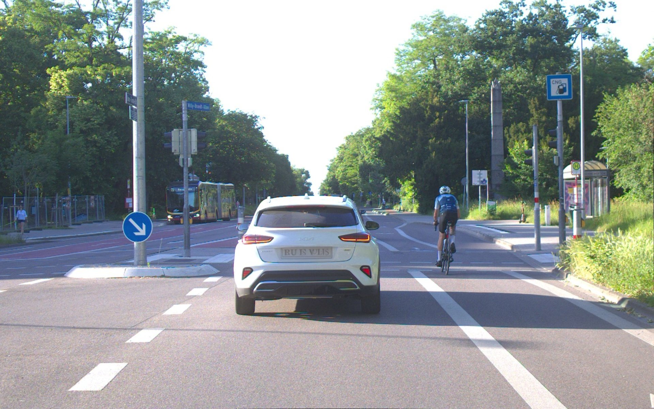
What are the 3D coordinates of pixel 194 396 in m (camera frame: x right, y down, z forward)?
(-0.96, 1.44, 8.59)

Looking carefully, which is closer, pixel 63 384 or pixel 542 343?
pixel 63 384

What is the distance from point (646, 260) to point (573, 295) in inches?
45.5

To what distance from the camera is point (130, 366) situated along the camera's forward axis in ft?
33.2

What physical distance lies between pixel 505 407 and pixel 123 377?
3.18m

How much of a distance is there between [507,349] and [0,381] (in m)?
4.79

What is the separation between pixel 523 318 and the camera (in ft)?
46.3

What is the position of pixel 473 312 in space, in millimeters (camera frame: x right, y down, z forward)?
(1858, 1390, 14551)

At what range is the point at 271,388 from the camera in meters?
9.00

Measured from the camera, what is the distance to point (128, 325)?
1353cm

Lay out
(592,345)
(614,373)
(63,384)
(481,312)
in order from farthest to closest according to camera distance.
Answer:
(481,312) → (592,345) → (614,373) → (63,384)

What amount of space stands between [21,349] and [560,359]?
5121 mm

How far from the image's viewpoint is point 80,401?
8.47 meters

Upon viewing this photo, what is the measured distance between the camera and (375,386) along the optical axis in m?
9.13

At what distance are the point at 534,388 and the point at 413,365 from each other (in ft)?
4.38

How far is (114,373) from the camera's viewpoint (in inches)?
383

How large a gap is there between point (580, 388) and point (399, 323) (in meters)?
4.42

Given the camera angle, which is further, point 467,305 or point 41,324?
point 467,305

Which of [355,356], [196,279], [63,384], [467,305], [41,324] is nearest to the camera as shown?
[63,384]

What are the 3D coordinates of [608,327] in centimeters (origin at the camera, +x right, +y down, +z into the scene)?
(317, 141, 1305)

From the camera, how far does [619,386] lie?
9.20 m

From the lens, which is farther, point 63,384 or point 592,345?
point 592,345

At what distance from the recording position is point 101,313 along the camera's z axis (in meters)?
14.8
